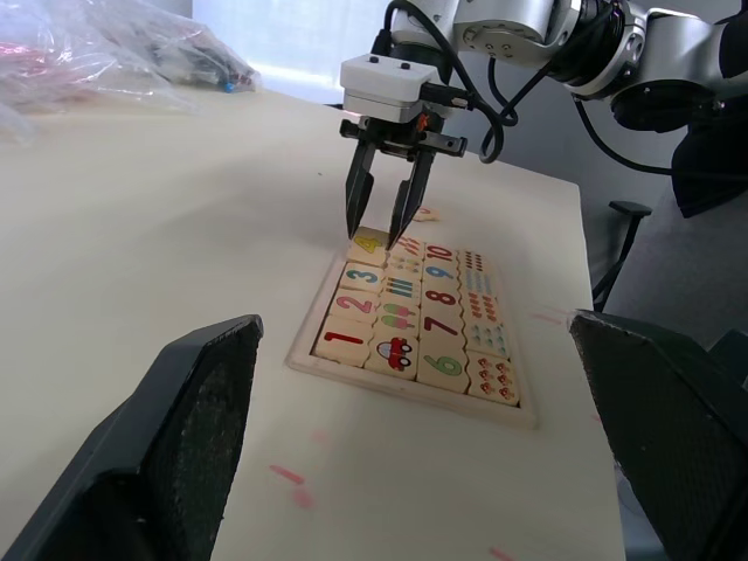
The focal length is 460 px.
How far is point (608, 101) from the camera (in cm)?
38.6
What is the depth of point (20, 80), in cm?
43.6
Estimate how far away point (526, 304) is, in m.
0.35
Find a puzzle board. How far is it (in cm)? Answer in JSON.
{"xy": [409, 321], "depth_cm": 28.1}
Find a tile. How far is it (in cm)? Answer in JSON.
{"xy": [344, 339], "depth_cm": 25.0}
